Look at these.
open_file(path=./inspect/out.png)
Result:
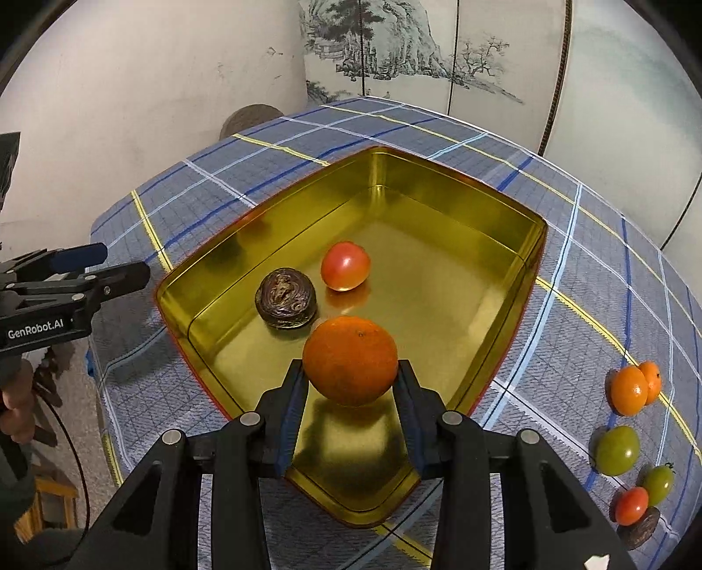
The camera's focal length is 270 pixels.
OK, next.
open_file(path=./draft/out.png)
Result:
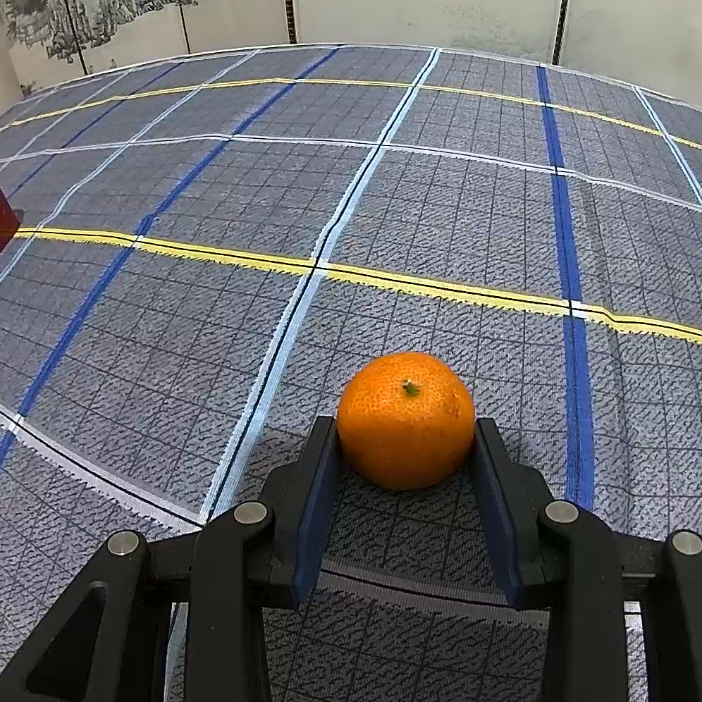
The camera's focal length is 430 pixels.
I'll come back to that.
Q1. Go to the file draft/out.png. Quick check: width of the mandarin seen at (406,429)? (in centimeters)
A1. 3.6 centimetres

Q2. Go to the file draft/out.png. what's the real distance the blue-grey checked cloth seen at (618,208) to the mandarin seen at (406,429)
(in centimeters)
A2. 17.7 centimetres

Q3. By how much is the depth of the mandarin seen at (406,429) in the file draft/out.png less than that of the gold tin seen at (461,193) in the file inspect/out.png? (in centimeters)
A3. 10.7 centimetres

